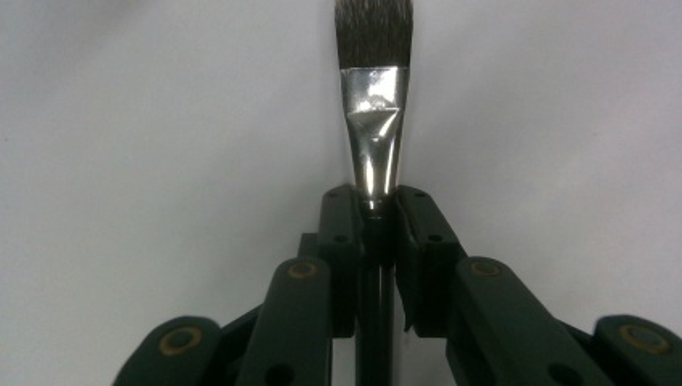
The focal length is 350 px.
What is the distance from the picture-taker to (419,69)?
0.101 m

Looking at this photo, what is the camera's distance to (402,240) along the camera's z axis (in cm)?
8.0

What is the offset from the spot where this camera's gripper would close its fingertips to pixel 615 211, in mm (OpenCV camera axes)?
(80, -1, 0)

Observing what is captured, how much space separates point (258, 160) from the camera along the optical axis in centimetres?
10.3

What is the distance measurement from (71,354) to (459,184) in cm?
13.3

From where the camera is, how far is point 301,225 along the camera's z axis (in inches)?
4.21

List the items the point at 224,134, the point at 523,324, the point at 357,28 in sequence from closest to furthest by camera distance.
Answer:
the point at 523,324, the point at 357,28, the point at 224,134

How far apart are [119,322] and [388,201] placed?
0.092 m

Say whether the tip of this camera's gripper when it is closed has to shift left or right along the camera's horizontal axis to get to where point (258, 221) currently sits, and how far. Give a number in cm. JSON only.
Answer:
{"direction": "left", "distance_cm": 3.5}

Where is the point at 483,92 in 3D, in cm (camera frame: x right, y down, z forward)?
(4.2, -3.0, 10.4)

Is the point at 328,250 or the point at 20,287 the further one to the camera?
the point at 20,287

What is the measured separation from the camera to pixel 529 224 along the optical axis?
112 mm

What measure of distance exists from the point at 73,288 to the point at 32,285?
1.1cm

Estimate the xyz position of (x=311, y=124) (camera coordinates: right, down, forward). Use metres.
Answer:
(-0.009, -0.020, 0.102)

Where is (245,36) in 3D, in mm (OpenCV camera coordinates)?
(-27, -43, 96)

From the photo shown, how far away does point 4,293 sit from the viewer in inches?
4.10

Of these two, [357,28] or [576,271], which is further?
[576,271]

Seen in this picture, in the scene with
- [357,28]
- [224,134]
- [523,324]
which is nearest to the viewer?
[523,324]

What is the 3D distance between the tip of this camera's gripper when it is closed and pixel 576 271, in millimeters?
72

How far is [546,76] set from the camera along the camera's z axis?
0.342 ft

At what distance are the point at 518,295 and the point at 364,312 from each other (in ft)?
0.128

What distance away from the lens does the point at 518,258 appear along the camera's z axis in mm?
114

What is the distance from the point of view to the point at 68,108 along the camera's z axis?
0.316ft

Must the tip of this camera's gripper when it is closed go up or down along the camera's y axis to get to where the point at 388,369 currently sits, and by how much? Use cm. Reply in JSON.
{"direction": "down", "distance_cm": 3.8}

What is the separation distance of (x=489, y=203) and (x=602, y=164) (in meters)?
0.038

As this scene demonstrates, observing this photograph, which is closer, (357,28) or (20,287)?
(357,28)

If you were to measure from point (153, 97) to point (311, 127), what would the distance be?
0.147ft
